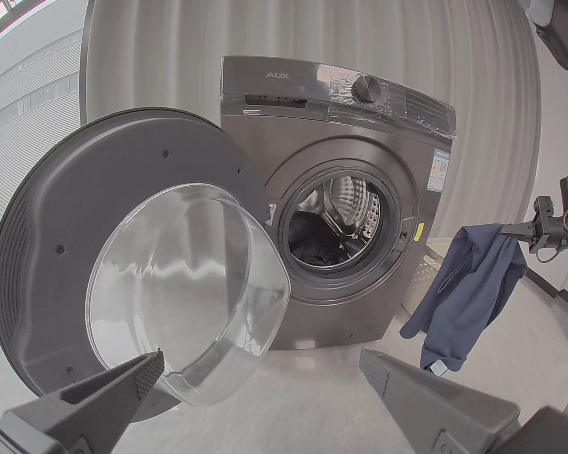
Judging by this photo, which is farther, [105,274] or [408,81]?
[408,81]

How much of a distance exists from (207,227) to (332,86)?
0.370m

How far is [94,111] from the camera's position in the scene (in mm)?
645

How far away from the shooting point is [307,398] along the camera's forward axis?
0.506 m

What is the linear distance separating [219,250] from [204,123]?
0.162 metres

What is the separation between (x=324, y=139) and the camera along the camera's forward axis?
0.429 metres

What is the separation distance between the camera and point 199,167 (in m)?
0.228

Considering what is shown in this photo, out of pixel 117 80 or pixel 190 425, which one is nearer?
pixel 190 425

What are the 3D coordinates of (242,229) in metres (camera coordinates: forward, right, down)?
(0.289, -0.058, 0.002)

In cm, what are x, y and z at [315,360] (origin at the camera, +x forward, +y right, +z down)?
(64.4, 12.3, 46.5)

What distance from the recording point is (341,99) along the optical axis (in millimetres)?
388

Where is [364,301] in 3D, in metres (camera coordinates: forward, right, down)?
(0.618, 0.259, 0.231)

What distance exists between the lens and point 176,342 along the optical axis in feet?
0.723

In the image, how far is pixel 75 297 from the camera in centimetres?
11.4

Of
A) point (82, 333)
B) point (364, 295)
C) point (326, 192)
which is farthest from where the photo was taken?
point (326, 192)

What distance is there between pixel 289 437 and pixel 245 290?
0.468m

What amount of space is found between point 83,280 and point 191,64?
37.45 inches

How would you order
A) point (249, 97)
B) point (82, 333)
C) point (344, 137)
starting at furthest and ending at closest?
point (344, 137), point (249, 97), point (82, 333)

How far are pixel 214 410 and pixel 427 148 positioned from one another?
2.960ft

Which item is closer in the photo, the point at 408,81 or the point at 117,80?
the point at 117,80

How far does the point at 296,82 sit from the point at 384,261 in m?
0.508

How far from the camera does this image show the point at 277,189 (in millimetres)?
458

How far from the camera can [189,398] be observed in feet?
0.495
